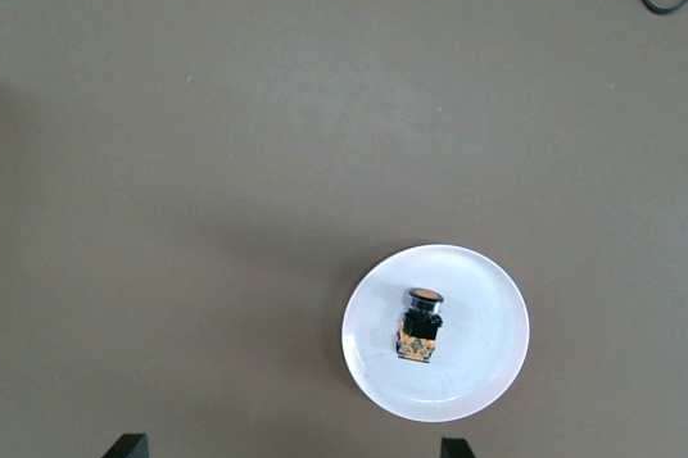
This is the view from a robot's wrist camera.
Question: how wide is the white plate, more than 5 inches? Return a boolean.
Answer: True

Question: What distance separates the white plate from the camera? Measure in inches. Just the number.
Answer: 19.9

